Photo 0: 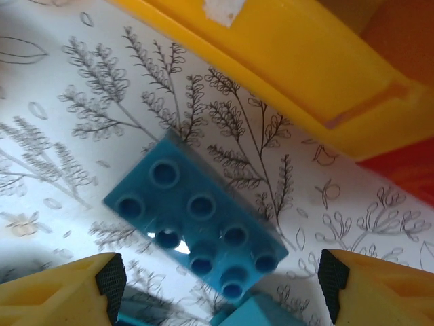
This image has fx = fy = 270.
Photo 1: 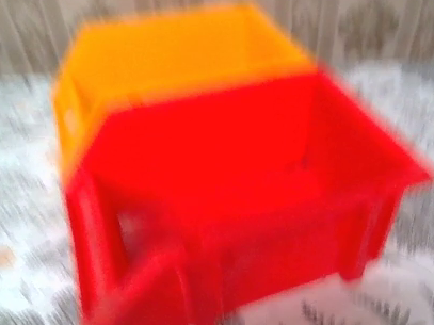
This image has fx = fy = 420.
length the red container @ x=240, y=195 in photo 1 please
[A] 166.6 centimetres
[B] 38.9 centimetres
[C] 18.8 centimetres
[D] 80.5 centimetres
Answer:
[C]
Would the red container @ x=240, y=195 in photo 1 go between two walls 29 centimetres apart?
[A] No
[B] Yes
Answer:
[B]
